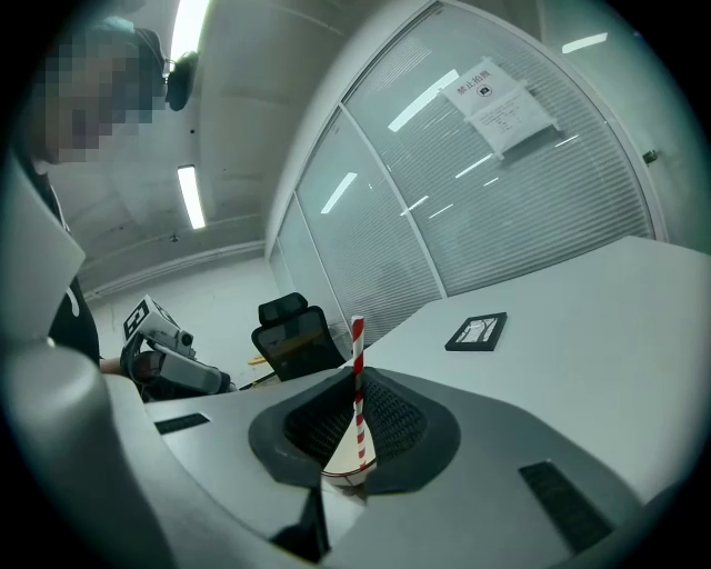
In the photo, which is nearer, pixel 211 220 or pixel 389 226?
pixel 389 226

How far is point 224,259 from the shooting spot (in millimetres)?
3037

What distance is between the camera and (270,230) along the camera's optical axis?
2694 mm

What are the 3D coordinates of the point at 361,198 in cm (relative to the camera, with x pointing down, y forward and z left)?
(-61.2, 112.7, -2.3)

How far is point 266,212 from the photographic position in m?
2.641

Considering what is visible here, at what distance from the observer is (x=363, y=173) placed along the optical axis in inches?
41.13

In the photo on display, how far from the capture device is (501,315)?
350 millimetres

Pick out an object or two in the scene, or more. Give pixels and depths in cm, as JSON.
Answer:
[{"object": "straw", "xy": [358, 347], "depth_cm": 9.8}]

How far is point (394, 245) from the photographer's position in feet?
3.420

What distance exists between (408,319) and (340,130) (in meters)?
1.470

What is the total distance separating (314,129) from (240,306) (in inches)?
127.75

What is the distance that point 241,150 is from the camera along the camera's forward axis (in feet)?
5.993

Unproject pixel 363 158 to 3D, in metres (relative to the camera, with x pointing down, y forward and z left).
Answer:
(-0.866, 1.002, -0.038)

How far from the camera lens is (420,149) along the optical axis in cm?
73.0

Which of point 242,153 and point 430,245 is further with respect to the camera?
point 242,153

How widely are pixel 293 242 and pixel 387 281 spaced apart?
1554 millimetres

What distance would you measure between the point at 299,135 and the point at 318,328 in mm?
1981

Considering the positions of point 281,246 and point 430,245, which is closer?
point 430,245
